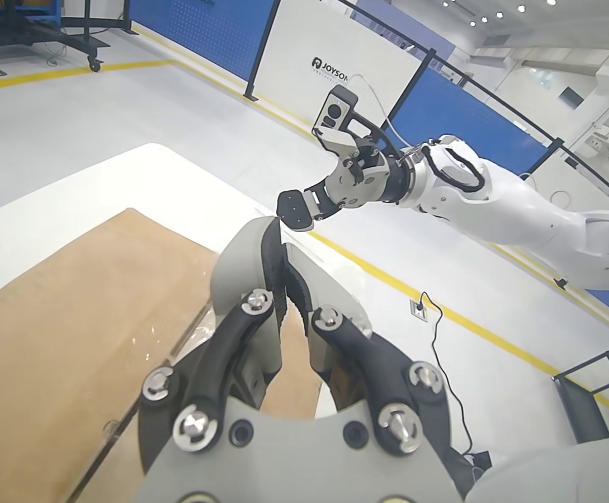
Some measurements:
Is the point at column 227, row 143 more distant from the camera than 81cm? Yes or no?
Yes.
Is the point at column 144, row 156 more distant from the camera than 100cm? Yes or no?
No.
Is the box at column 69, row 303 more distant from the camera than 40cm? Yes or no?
No.
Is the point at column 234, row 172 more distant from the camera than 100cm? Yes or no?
Yes.
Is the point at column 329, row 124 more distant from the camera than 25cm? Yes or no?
Yes.
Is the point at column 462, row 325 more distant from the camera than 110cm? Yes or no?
Yes.
